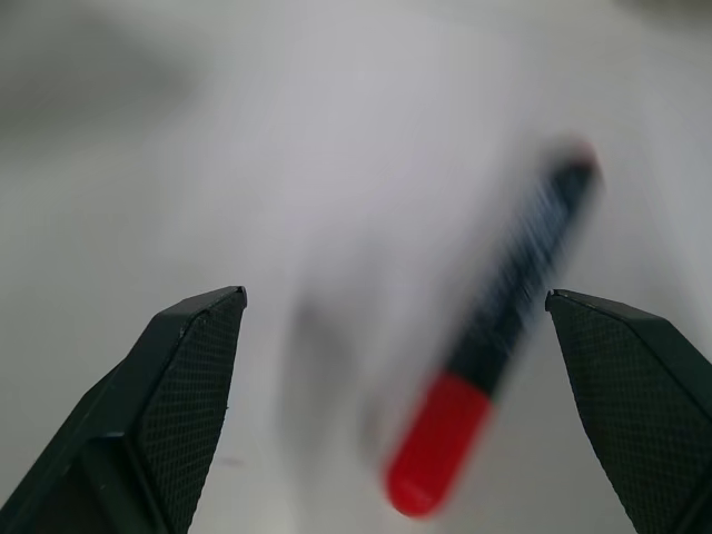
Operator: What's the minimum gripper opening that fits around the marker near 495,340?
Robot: Around 1.5 centimetres
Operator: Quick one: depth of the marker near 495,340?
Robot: Around 12.5 centimetres
